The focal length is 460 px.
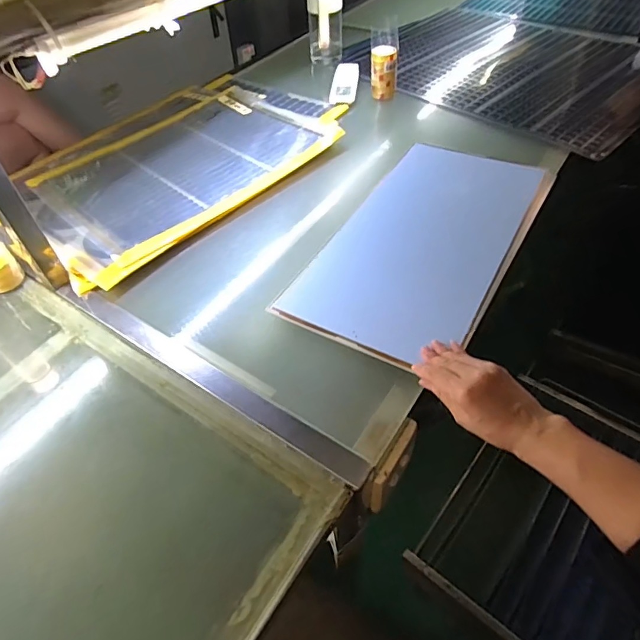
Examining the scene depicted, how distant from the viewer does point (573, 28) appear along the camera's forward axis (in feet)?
4.32

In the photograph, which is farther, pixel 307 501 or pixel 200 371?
pixel 200 371

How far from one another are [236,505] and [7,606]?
0.20 metres

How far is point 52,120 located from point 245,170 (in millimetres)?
1034

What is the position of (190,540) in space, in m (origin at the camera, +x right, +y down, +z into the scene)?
(-0.122, 0.207, 0.431)

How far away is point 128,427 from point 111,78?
1.91 m

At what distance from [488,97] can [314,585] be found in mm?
987

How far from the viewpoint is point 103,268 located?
672 mm

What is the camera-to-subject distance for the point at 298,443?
0.48 m

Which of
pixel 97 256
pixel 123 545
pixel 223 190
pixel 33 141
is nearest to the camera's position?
pixel 123 545

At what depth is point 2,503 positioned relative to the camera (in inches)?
17.92

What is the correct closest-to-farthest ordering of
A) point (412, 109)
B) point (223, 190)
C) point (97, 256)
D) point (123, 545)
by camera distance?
point (123, 545) → point (97, 256) → point (223, 190) → point (412, 109)

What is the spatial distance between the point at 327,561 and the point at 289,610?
0.06 meters

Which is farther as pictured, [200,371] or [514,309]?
[514,309]

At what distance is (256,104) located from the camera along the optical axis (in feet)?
3.26

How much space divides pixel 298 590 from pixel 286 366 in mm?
270

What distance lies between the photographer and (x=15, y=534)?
1.418 ft

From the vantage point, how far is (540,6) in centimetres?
147.3

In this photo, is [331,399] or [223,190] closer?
[331,399]

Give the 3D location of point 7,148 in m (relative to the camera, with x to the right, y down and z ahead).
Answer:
(-0.937, -0.515, 1.350)

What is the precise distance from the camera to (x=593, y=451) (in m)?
0.39

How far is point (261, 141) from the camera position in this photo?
2.924 ft

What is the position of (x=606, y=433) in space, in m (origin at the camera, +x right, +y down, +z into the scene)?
(0.646, 0.255, 1.052)
